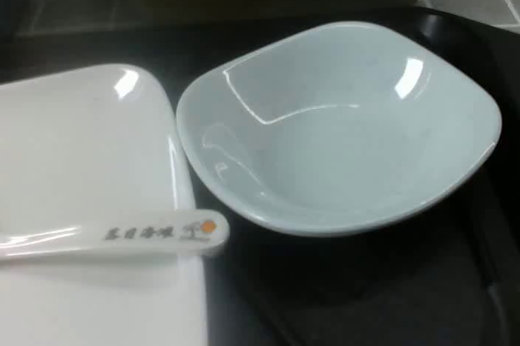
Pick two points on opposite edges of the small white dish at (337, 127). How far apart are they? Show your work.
Actual size ≈ 12.7 cm
Edge pixels: (204, 182), (470, 79)
Size in pixels = √((470 − 204)² + (182 − 79)²) = 285 px
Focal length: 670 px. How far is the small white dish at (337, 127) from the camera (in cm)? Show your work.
Distance = focal length × actual size ÷ size in pixels = 670 × 12.7 ÷ 285 = 29.9 cm
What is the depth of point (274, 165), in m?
0.302
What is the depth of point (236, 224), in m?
0.280
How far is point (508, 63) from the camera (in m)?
0.304
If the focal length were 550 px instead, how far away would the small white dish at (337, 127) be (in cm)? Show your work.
Distance = focal length × actual size ÷ size in pixels = 550 × 12.7 ÷ 285 = 24.5 cm
